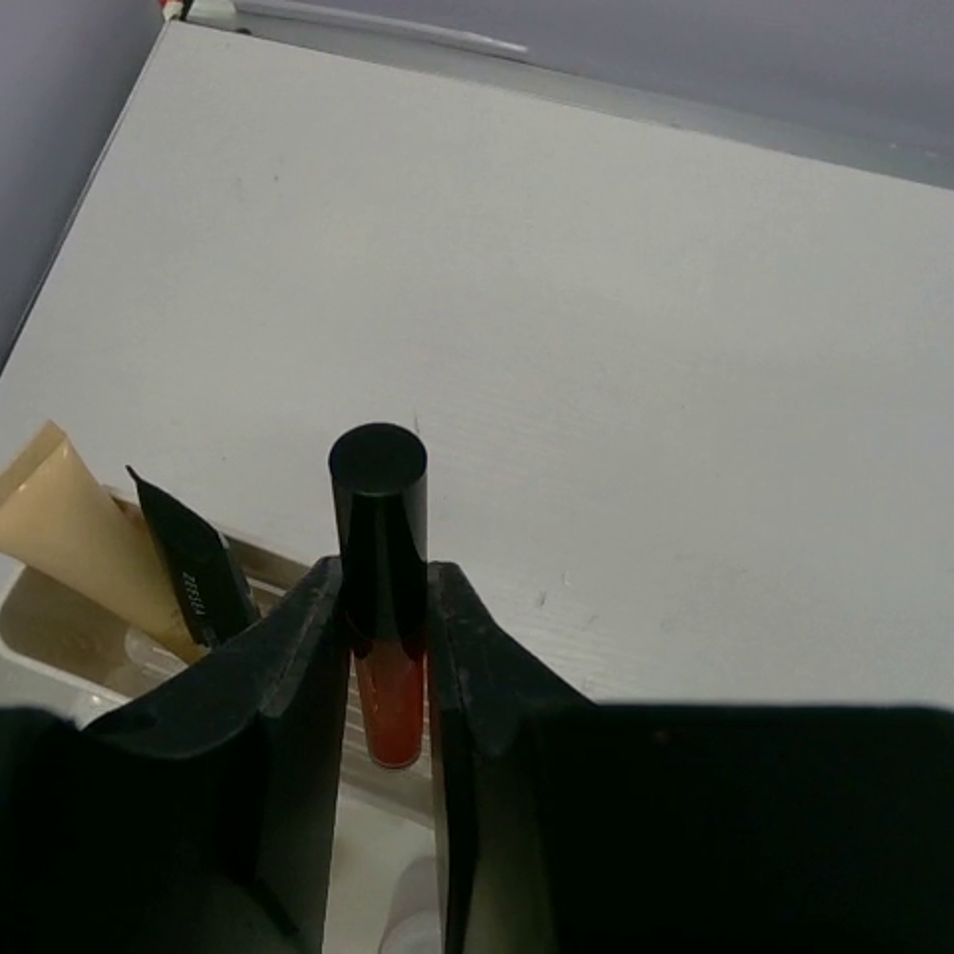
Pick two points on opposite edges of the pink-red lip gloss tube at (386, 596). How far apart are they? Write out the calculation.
Actual size: about 1.3 cm
Edge pixels: (340, 596), (426, 596)
Size in pixels = 426 - 340 = 86 px
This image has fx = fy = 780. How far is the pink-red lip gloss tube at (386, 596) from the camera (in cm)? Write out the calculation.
Depth = focal length * actual size / size in pixels = 780 * 1.3 / 86 = 11.8 cm
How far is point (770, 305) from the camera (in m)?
0.353
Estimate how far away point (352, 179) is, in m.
0.379
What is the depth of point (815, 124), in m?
0.386
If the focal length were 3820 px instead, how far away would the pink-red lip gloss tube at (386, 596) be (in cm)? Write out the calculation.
Depth = focal length * actual size / size in pixels = 3820 * 1.3 / 86 = 57.7 cm
